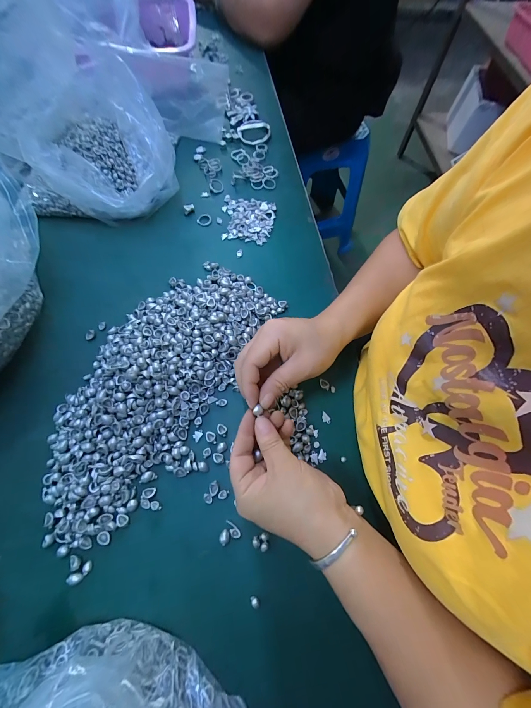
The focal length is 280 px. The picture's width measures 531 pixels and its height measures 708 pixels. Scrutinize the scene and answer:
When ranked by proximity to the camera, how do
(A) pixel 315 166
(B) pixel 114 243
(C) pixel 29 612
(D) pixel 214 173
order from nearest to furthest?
1. (C) pixel 29 612
2. (B) pixel 114 243
3. (D) pixel 214 173
4. (A) pixel 315 166

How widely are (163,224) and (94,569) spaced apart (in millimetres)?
429

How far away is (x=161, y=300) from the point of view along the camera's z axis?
0.37 meters

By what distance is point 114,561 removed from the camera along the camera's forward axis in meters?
0.27

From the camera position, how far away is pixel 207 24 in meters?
0.58

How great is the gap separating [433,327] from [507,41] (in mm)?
1225

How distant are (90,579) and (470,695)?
29.7 centimetres

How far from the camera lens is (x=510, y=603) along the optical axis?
0.13 meters

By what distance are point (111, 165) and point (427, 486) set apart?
1.747 ft

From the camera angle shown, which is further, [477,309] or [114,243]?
[114,243]

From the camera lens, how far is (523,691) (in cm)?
16.9

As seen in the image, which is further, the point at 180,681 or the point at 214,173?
the point at 214,173

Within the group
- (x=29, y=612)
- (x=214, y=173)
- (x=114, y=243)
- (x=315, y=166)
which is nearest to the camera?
(x=29, y=612)

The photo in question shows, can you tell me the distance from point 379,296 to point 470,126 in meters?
1.34

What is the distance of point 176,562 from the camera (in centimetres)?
26.7

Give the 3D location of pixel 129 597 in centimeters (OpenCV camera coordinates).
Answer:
(-12.1, 21.7, 25.5)

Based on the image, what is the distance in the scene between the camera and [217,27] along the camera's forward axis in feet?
1.90

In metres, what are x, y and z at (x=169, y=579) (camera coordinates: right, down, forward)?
(-0.087, 0.205, 0.261)

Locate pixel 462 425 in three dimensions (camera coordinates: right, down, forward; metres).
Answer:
(0.124, 0.045, 0.179)

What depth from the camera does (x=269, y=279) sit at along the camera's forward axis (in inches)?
15.38

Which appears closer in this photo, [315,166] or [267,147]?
[267,147]

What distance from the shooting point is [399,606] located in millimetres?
196

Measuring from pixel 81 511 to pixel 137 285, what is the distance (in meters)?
0.27
